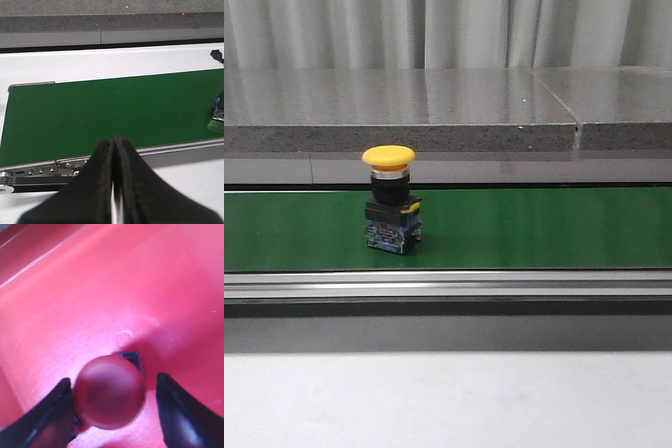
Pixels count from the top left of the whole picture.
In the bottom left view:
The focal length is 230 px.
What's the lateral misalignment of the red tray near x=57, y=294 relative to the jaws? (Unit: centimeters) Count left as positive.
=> 5.4
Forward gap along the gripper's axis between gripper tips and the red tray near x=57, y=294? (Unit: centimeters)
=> 11.2
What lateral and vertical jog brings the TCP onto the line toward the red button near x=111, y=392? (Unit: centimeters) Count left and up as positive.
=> [0.3, 0.1]
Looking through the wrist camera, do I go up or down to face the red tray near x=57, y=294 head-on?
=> up
